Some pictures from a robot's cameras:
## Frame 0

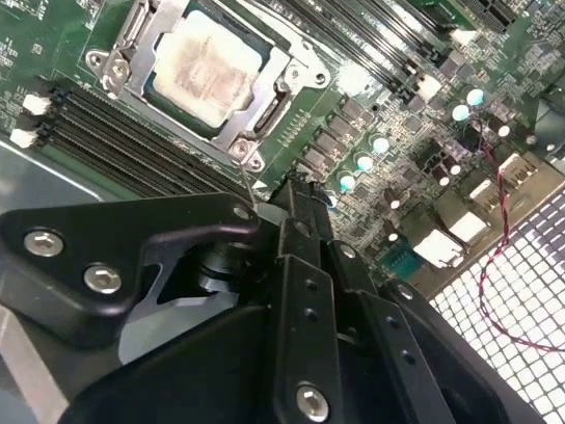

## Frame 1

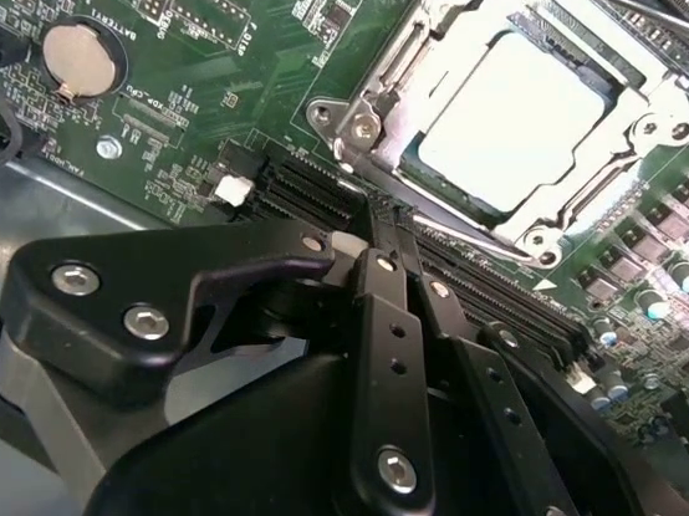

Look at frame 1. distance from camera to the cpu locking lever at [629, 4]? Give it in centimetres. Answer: 12.9
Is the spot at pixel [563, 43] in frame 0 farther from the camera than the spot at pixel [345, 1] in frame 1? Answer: yes
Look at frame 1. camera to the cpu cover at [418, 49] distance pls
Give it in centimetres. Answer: 13.3
